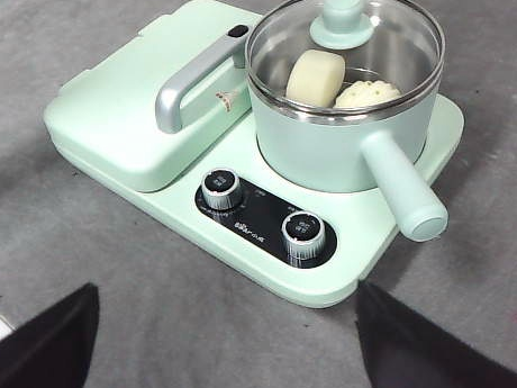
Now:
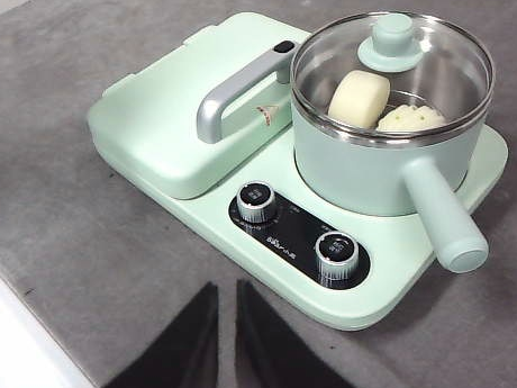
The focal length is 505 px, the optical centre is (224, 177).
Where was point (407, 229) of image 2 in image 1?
[370, 204]
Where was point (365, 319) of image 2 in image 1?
[337, 295]
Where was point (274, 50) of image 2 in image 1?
[229, 34]
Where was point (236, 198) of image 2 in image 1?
[201, 187]
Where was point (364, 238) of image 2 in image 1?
[329, 216]
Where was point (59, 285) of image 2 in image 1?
[28, 289]
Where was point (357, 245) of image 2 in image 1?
[323, 223]
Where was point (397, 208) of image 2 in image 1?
[358, 184]
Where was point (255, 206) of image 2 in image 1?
[221, 193]
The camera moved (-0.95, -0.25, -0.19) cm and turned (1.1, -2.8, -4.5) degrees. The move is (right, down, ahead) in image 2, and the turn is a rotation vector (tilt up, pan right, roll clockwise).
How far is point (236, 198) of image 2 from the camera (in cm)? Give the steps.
In image 1: (201, 187)
Lens distortion: small
With the camera's turn undone = (201, 187) rotated by (-1.1, 2.8, 4.5) degrees = (225, 196)
Parallax in x = 225 − 236 = -11 px
Pixels from centre = 225 − 224 = 1 px
Depth = (focal length × move right − pixels from centre × move ahead) ÷ parallax = (505 × (-0.95) − 1 × (-0.19)) ÷ (-11) = (-479.75 − (-0.19)) ÷ (-11) = -479.56 ÷ (-11) = 43.6 cm
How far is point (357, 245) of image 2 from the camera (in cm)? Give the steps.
In image 1: (323, 223)
Lens distortion: small
With the camera's turn undone = (323, 223) rotated by (-1.1, 2.8, 4.5) degrees = (345, 242)
Parallax in x = 345 − 357 = -12 px
Pixels from centre = 345 − 224 = 121 px
Depth = (focal length × move right − pixels from centre × move ahead) ÷ parallax = (505 × (-0.95) − 121 × (-0.19)) ÷ (-12) = (-479.75 − (-22.99)) ÷ (-12) = -456.76 ÷ (-12) = 38.1 cm
